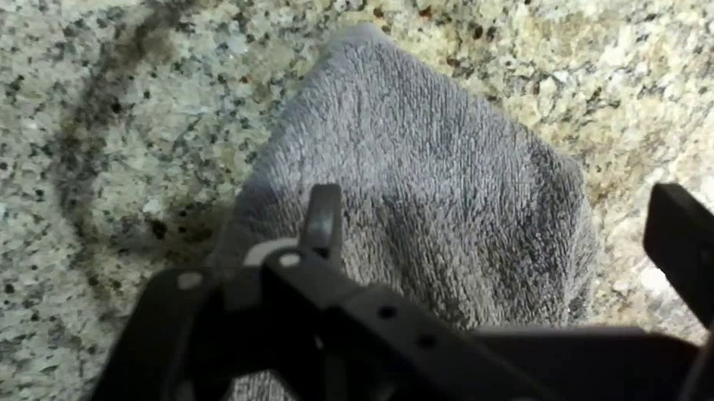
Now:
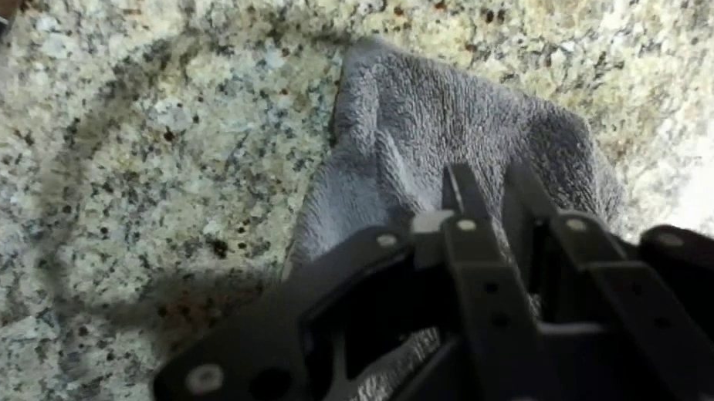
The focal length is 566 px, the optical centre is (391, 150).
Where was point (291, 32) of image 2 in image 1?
[258, 18]
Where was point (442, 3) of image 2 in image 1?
[428, 11]
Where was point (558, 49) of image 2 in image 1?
[549, 78]
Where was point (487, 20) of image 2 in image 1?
[475, 36]
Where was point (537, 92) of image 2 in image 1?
[520, 120]
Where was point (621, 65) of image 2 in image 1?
[617, 104]
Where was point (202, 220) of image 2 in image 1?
[143, 197]
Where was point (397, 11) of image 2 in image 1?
[377, 12]
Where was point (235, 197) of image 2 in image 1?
[180, 180]
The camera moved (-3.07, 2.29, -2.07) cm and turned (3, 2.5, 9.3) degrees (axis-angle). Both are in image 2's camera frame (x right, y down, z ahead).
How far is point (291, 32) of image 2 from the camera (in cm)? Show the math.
Match in image 1: (258, 18)
Lens distortion: small
With the camera's turn undone = (258, 18) rotated by (-3, -2.5, -9.3) degrees = (216, 73)
Parallax in x = 216 - 291 = -75 px
Pixels from centre = 216 - 391 = -175 px
Depth = (focal length * move right - pixels from centre * move ahead) / parallax = (566 * (-3.07) - (-175) * (-2.07)) / (-75) = (-1737.62 - 362.25) / (-75) = -2099.87 / (-75) = 28.0 cm
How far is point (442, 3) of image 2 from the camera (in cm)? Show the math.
Match in image 1: (428, 11)
Lens distortion: small
With the camera's turn undone = (428, 11) rotated by (-3, -2.5, -9.3) degrees = (383, 40)
Parallax in x = 383 - 442 = -59 px
Pixels from centre = 383 - 391 = -8 px
Depth = (focal length * move right - pixels from centre * move ahead) / parallax = (566 * (-3.07) - (-8) * (-2.07)) / (-59) = (-1737.62 - 16.56) / (-59) = -1754.18 / (-59) = 29.7 cm
